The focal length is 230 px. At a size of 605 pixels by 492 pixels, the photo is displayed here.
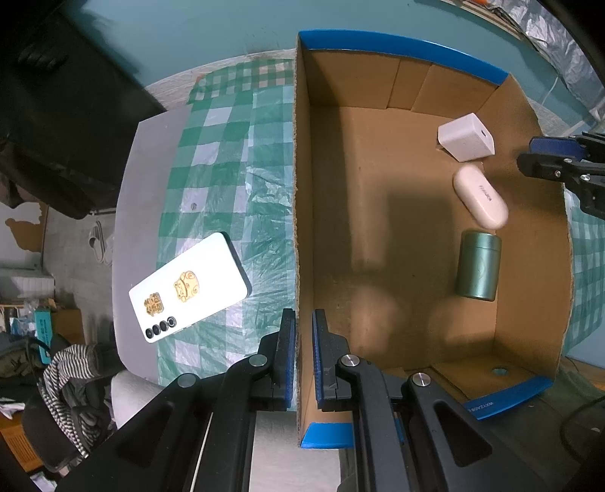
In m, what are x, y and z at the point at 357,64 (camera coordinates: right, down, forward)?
(0.054, -0.179, 0.159)

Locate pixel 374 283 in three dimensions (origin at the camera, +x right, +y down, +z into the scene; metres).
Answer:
(0.070, 0.027, 0.211)

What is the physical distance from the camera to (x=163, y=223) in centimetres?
24.2

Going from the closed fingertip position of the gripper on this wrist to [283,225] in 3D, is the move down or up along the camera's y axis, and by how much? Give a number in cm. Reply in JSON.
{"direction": "up", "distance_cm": 6.4}

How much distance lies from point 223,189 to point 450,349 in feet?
0.99

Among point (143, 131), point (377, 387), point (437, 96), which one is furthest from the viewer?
point (143, 131)

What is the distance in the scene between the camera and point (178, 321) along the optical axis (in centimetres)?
22.5

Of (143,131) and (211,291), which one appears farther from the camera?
(143,131)

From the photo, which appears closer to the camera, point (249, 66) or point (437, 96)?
point (437, 96)

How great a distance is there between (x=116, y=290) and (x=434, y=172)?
1.391 ft

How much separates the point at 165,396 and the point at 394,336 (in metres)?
0.20

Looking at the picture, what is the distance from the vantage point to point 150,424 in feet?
0.14

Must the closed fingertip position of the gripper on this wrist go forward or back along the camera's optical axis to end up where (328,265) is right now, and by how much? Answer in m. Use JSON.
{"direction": "forward", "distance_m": 0.085}

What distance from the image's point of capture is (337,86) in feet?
0.64

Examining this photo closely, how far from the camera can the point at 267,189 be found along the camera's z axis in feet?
0.76

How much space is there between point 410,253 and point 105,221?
62.56 inches

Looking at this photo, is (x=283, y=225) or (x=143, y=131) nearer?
(x=283, y=225)

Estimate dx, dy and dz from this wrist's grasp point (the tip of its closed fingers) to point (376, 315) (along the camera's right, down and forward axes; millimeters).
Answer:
(72, 23, 77)

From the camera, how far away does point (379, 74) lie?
16.8 centimetres

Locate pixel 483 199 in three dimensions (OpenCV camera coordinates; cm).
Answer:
(18.6, -5.6, 17.7)

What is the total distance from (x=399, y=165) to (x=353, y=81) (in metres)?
0.10

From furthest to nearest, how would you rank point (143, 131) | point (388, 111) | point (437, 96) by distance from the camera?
point (143, 131) → point (388, 111) → point (437, 96)

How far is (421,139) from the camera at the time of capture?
0.22 meters

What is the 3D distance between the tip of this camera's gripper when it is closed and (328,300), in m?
0.09

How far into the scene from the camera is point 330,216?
0.22 m

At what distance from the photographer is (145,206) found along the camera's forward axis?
0.811ft

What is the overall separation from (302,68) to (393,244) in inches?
7.29
